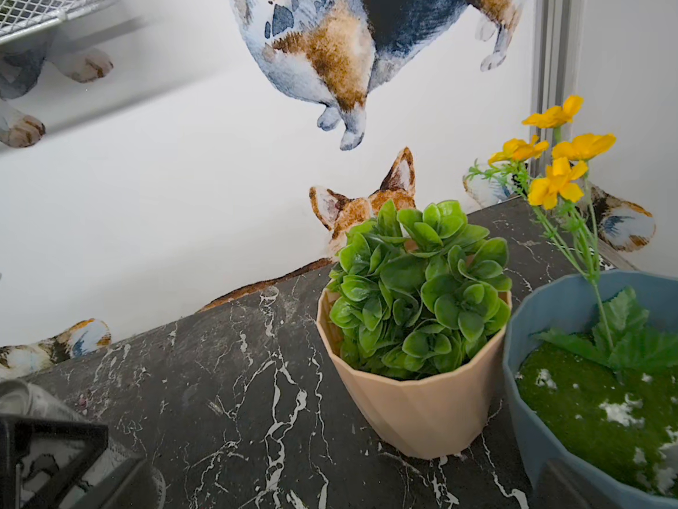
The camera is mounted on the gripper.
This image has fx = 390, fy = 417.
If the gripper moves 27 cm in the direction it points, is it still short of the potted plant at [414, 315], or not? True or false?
false
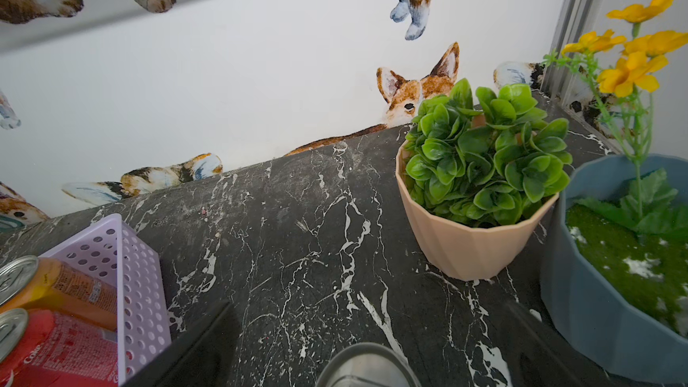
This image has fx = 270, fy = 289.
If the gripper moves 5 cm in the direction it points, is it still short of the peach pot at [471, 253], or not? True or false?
true
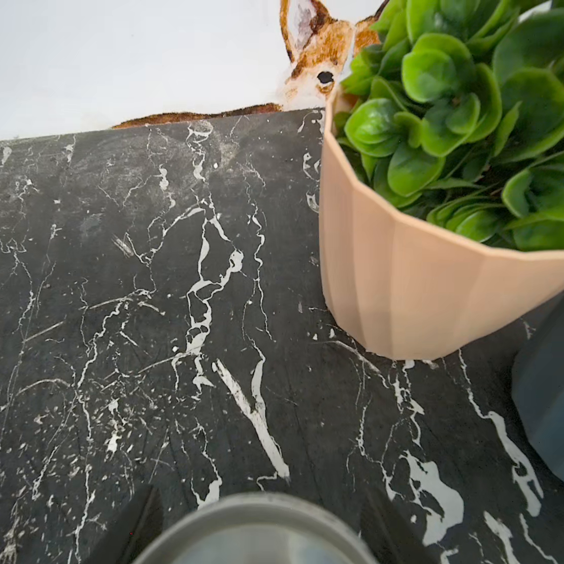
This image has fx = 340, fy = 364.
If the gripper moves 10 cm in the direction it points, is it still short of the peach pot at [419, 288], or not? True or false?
false
